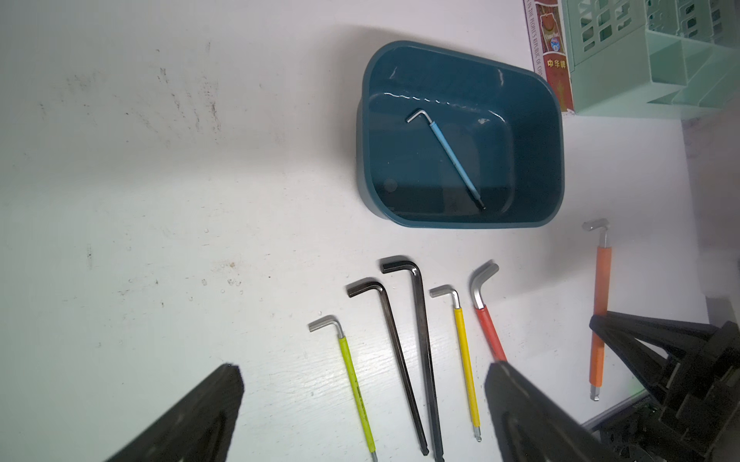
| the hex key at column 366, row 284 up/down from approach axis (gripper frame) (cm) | 9.1 down |
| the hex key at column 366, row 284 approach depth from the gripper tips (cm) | 16.4 |
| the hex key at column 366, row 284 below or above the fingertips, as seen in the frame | above |
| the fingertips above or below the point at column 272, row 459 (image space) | above |
